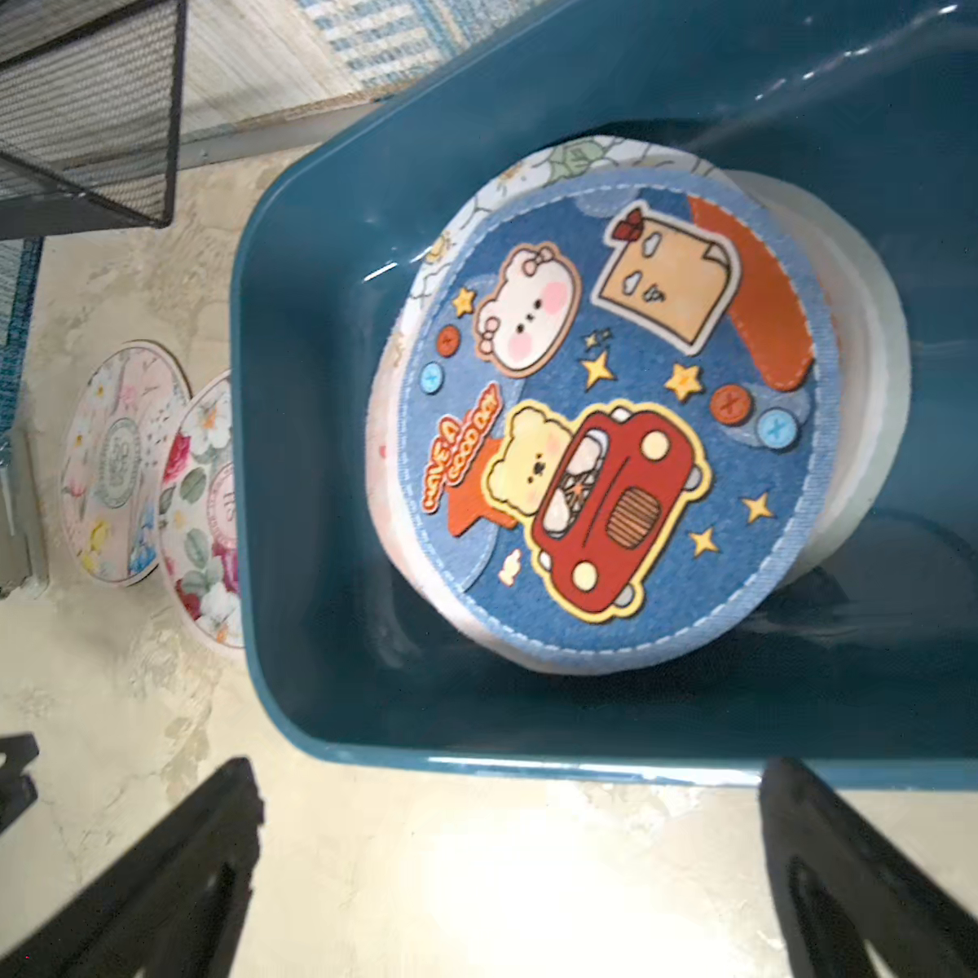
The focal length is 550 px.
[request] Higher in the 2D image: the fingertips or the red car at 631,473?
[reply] The red car at 631,473
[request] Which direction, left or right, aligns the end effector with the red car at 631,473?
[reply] Right
